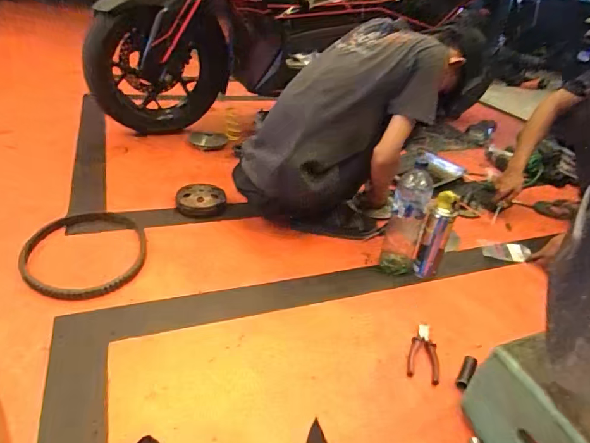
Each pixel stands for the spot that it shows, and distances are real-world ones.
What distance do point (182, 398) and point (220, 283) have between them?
1.051ft

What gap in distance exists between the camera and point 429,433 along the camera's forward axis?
733 millimetres

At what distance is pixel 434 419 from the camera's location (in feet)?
2.488

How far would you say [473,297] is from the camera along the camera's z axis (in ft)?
3.557

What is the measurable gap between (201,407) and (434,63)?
99.3cm

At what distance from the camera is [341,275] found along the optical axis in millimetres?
1110

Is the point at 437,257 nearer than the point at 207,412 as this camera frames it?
No

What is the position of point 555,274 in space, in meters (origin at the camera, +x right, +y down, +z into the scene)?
(0.397, 0.081, 0.629)

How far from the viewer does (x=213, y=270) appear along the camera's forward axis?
104.4cm

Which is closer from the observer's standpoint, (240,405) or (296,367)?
(240,405)

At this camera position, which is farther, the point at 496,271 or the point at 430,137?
the point at 430,137

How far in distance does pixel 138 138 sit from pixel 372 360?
4.344 feet

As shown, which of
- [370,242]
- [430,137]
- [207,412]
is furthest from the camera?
[430,137]

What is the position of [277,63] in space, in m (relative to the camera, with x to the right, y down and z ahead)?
(-0.075, -0.669, 1.749)

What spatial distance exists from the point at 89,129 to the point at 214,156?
562 millimetres

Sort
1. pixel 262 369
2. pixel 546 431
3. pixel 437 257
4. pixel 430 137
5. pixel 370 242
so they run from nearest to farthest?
pixel 546 431 → pixel 262 369 → pixel 437 257 → pixel 370 242 → pixel 430 137

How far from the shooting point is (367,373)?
0.835m

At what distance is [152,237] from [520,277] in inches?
41.46

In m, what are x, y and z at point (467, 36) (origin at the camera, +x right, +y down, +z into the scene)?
(0.596, -0.639, 1.425)

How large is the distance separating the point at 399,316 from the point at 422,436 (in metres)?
0.300

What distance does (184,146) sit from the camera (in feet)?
5.577

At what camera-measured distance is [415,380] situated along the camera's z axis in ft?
2.738

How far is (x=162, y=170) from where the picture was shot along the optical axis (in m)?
1.646
